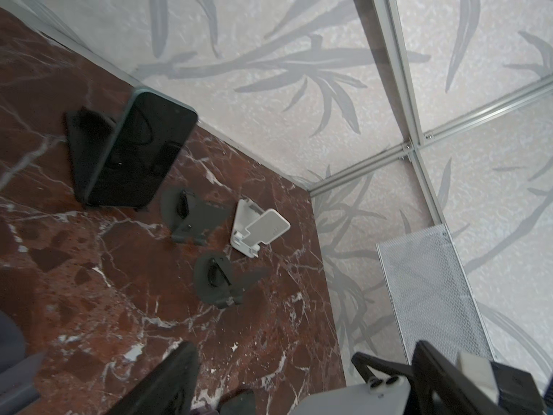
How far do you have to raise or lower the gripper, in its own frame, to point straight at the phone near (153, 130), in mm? 48 mm up
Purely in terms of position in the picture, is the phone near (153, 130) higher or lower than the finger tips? higher
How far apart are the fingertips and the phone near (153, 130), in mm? 271 mm
